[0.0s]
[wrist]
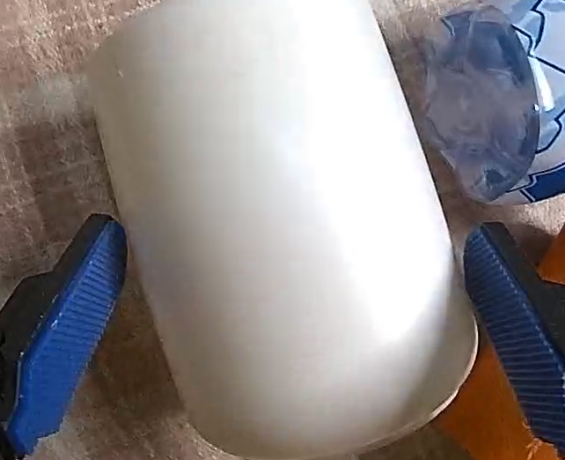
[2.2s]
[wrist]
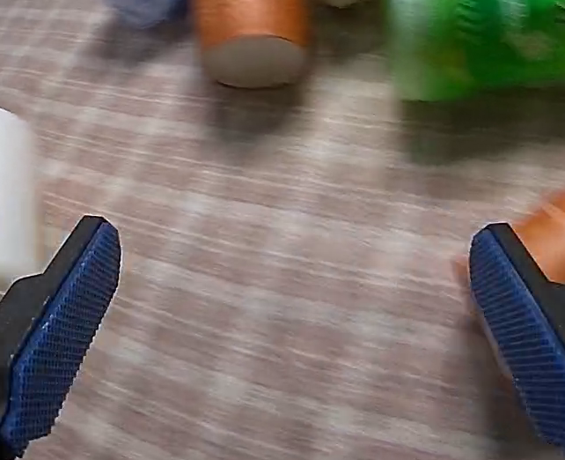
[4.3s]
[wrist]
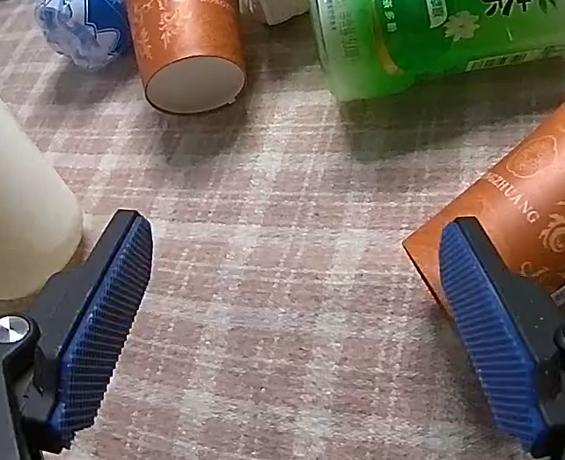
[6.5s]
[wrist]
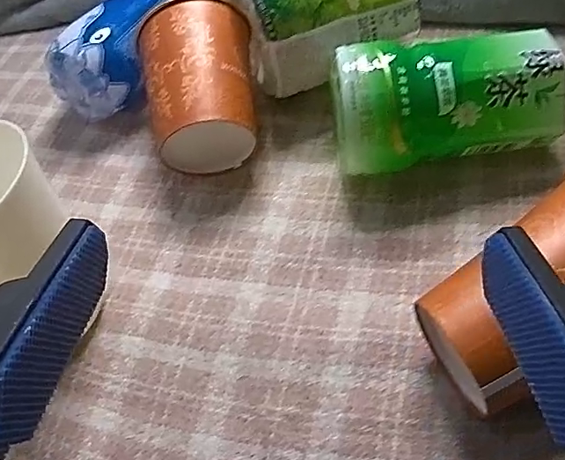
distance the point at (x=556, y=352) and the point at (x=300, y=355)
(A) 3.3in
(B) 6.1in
(B) 6.1in

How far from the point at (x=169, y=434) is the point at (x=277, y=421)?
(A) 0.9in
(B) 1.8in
(B) 1.8in

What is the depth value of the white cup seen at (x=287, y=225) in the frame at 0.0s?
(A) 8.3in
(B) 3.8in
(B) 3.8in

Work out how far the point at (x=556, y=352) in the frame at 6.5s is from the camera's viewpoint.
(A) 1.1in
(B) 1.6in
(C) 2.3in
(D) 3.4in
(D) 3.4in

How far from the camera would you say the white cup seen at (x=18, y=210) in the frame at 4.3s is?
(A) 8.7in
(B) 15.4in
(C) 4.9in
(A) 8.7in

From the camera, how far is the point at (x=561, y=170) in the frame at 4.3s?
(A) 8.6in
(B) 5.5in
(B) 5.5in

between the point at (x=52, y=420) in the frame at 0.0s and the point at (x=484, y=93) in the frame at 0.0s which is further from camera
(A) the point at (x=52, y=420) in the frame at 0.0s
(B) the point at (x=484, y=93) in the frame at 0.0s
(B) the point at (x=484, y=93) in the frame at 0.0s

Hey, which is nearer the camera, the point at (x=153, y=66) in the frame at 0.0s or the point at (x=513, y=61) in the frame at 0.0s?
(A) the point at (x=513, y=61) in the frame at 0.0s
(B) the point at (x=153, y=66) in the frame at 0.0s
(B) the point at (x=153, y=66) in the frame at 0.0s

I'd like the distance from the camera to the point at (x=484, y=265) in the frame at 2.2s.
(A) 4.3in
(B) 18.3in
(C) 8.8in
(A) 4.3in

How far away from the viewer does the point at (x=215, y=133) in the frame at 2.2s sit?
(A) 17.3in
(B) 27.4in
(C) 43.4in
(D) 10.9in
(D) 10.9in

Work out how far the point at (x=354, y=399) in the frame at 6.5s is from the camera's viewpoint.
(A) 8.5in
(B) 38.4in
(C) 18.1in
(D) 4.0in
(A) 8.5in

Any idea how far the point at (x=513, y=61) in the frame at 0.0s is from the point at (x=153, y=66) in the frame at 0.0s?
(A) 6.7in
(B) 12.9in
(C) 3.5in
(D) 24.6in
(C) 3.5in

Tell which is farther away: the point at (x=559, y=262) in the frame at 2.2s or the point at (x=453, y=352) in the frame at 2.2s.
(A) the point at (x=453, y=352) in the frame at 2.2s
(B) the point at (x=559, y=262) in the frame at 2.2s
(A) the point at (x=453, y=352) in the frame at 2.2s

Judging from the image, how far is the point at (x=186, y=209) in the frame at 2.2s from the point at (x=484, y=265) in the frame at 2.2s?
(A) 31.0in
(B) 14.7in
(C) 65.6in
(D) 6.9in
(D) 6.9in

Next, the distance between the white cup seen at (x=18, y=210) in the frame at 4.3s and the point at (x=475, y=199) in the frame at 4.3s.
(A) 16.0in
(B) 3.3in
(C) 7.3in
(C) 7.3in

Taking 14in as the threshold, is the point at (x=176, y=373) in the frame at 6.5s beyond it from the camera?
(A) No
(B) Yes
(A) No

